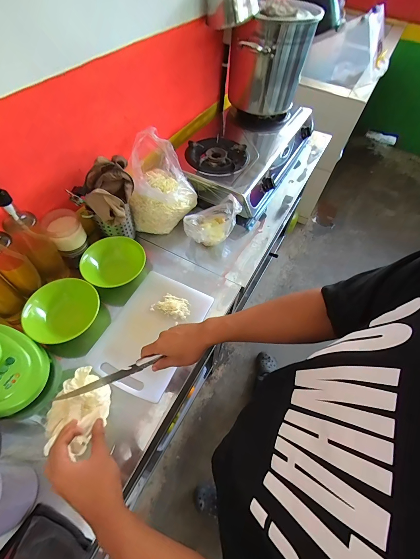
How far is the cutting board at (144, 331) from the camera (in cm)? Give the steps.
Opposite edges: (176, 281), (117, 387)
Actual size ≈ 31.1 cm
Size in pixels = √((176 - 117)² + (387 - 281)²) = 121 px
Focal length ≈ 260 px
Depth = focal length × actual size / size in pixels = 260 × 31.1 / 121 = 66.8 cm
